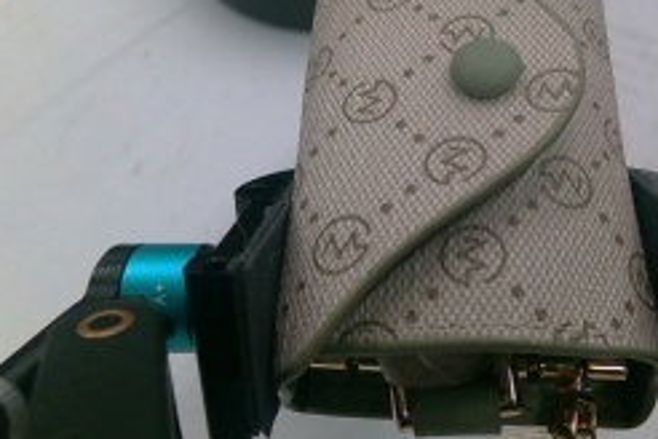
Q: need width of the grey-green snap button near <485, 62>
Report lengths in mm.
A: 11 mm
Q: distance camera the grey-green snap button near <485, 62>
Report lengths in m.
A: 0.086 m
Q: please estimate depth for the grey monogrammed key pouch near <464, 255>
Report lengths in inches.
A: 3.2 in
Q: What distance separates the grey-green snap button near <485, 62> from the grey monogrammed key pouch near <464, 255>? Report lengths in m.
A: 0.029 m
